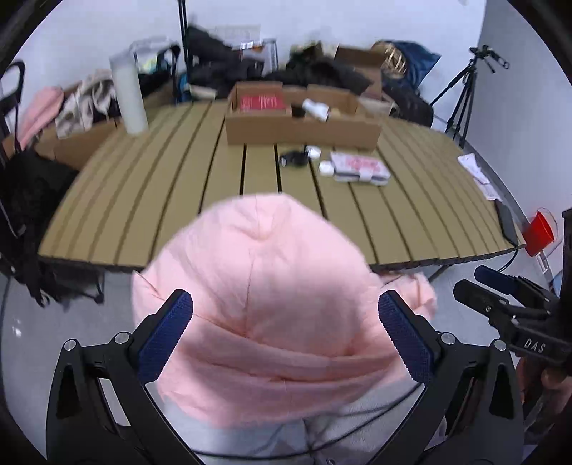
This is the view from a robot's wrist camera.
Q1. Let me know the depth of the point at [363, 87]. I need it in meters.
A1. Roughly 0.566 m.

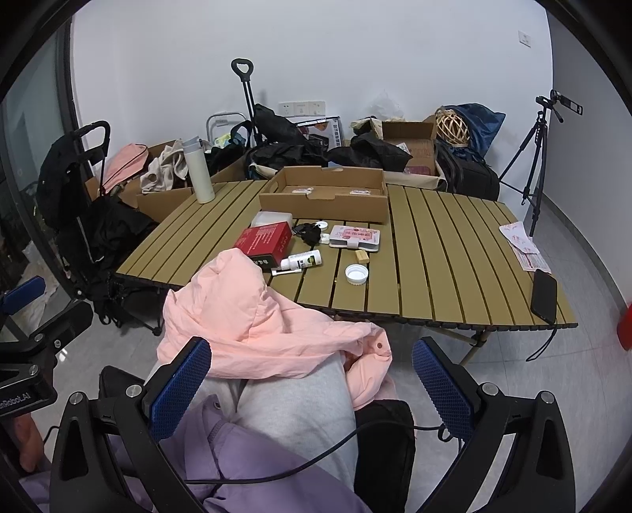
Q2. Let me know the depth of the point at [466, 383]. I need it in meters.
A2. Roughly 0.067 m.

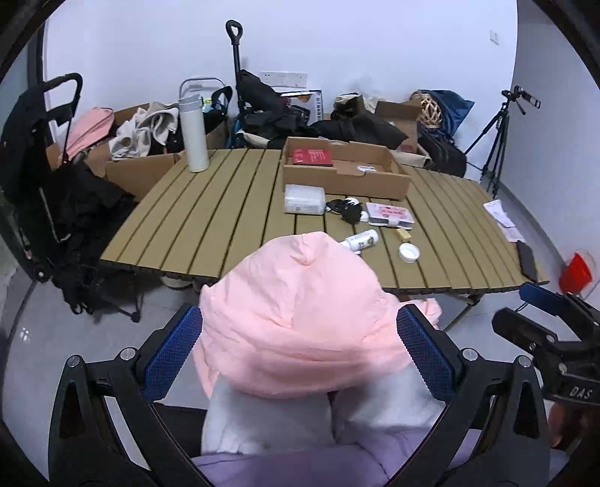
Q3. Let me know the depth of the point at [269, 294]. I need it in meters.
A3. Roughly 0.273 m.

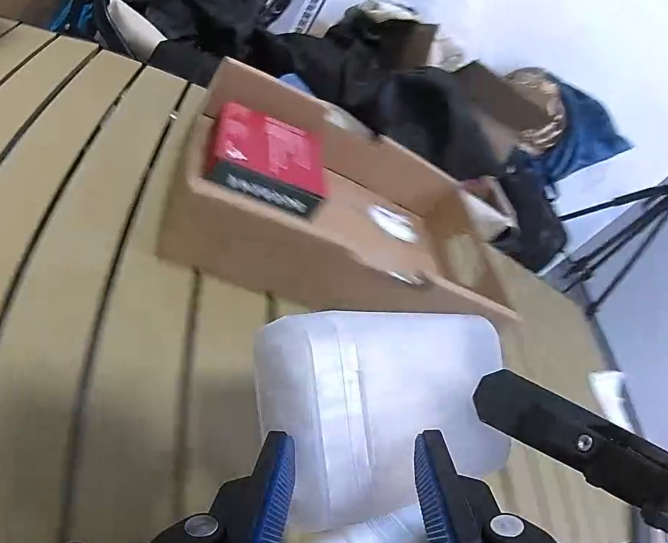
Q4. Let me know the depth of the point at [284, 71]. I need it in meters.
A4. Roughly 0.609 m.

